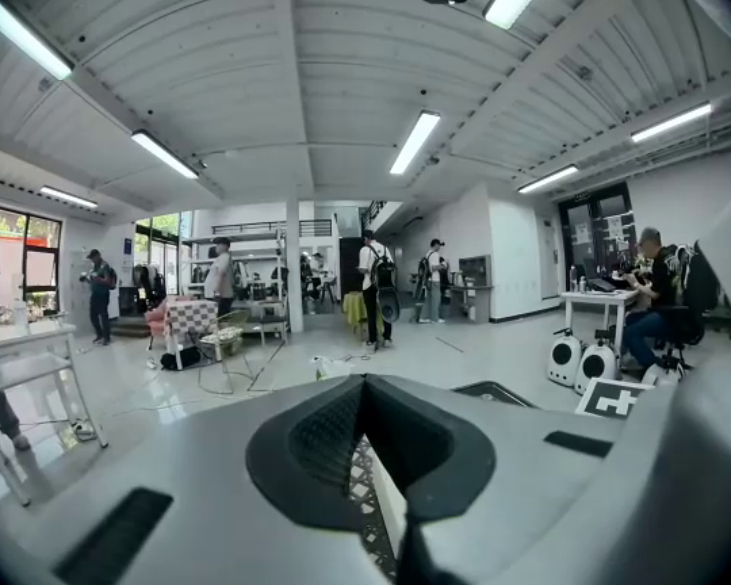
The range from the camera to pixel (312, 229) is 17.7ft.
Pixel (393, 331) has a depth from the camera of 11.7ft.
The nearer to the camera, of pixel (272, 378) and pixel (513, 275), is pixel (272, 378).
